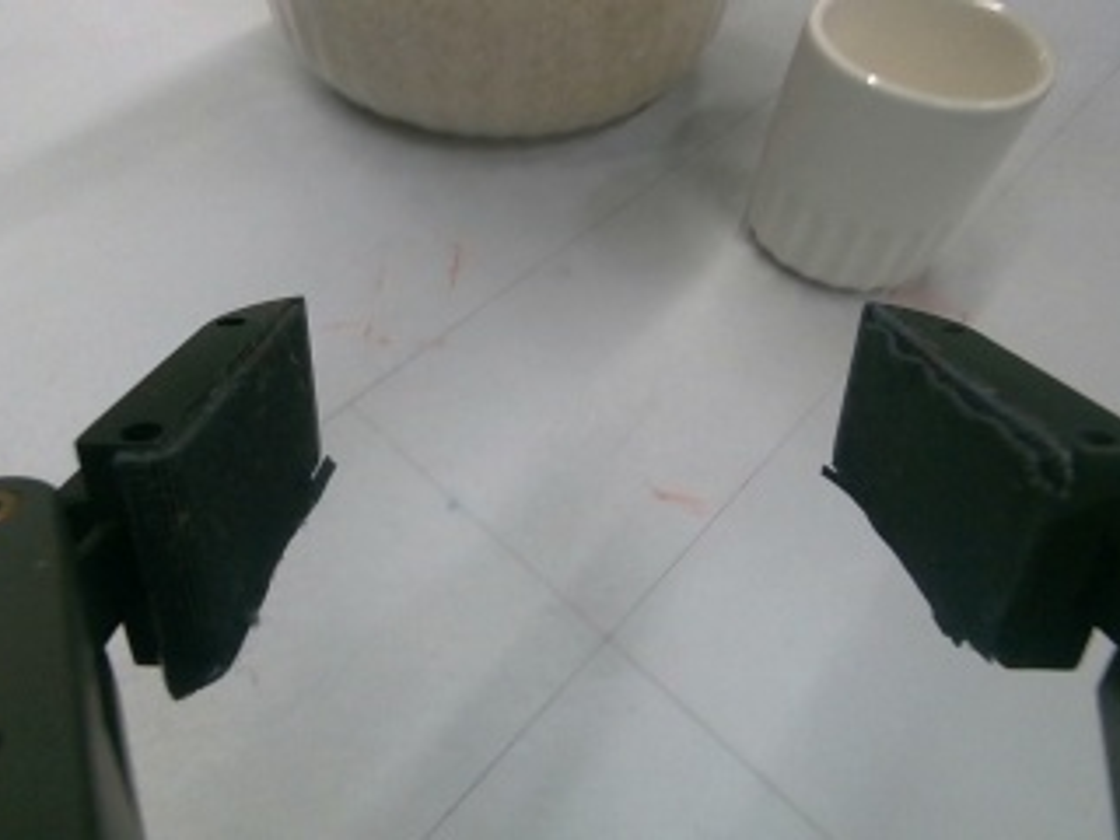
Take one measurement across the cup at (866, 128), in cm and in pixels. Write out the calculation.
Physical size ≈ 5.7 cm
Edge pixels: (782, 100), (991, 170)
Size in the image = √((991 − 782)² + (170 − 100)²) = 220 px
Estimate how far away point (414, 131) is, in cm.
27.7
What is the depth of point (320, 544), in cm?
18.4
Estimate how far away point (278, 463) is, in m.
0.096
